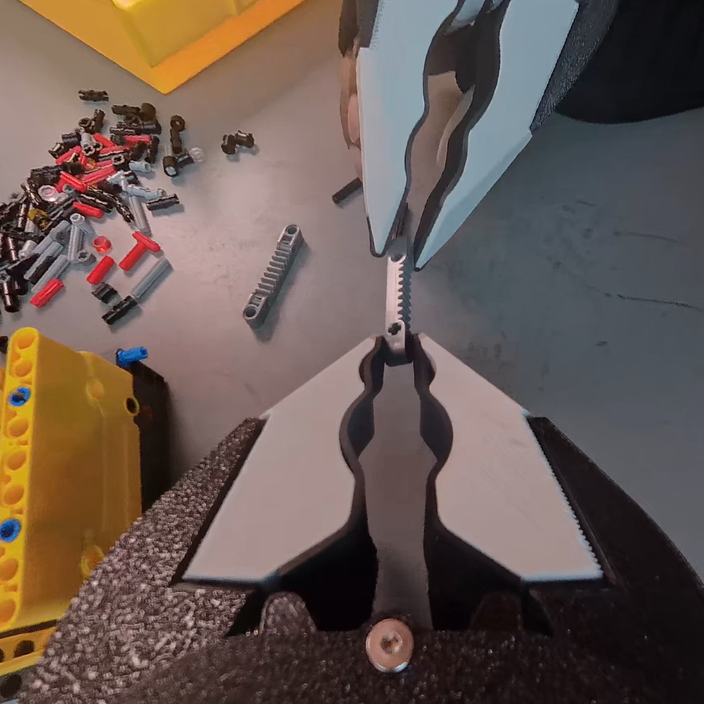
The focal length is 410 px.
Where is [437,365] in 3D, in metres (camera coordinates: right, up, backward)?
(0.025, -0.004, -0.114)

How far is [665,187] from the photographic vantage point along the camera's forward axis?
0.20 m

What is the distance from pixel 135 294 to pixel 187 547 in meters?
0.17

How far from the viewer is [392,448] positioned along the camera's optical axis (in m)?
0.17

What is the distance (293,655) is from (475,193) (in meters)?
0.16

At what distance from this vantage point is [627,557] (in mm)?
59

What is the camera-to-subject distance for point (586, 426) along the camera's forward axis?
156 mm

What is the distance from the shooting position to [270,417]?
98mm

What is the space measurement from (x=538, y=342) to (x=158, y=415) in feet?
0.54

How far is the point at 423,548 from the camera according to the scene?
0.15 m

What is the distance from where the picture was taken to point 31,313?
0.22 m

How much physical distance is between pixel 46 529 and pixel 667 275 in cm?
24.4

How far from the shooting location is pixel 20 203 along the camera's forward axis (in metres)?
0.25

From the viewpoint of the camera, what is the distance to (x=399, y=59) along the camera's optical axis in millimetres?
141

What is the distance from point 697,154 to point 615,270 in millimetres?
92

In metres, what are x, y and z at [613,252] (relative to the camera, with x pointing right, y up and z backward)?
(0.127, 0.048, -0.189)

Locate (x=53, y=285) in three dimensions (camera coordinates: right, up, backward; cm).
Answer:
(-14.0, 3.0, -22.2)

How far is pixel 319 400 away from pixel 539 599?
2.50 inches

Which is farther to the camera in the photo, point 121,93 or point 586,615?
point 121,93
